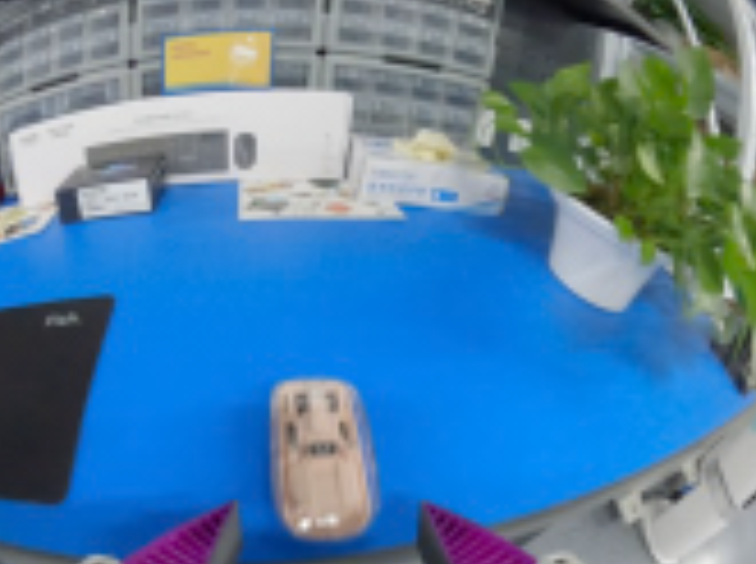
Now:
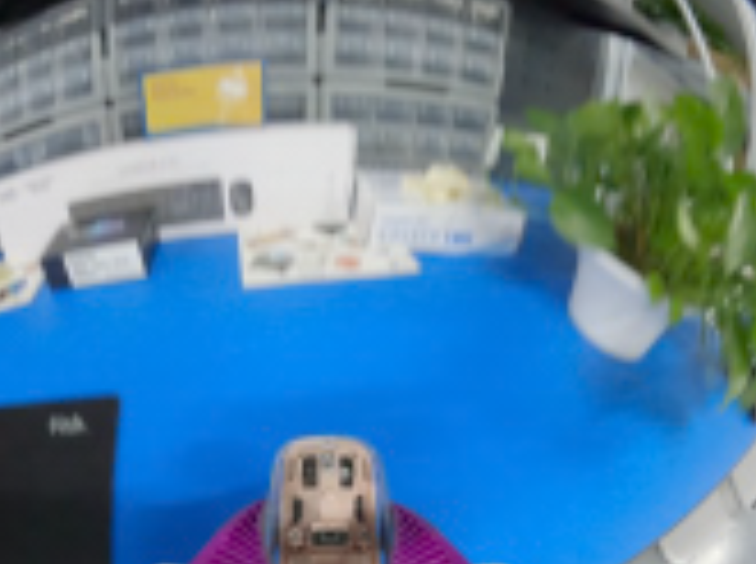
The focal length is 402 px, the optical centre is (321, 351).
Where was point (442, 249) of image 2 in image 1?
[428, 205]
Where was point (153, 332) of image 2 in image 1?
[153, 252]
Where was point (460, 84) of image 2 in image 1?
[453, 63]
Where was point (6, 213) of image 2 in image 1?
[27, 155]
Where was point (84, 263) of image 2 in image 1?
[96, 197]
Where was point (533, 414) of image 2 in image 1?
[505, 336]
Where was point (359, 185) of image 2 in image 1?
[354, 146]
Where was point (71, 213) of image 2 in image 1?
[87, 157]
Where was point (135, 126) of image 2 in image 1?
[153, 84]
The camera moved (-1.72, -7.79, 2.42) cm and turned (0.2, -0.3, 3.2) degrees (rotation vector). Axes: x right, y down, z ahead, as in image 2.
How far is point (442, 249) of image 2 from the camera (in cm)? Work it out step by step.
In image 1: (428, 205)
Lens distortion: too large to triangulate
Depth by eye ~ 51.2 cm
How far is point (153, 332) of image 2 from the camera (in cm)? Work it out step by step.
In image 1: (153, 252)
Lens distortion: too large to triangulate
Depth by eye ~ 38.1 cm
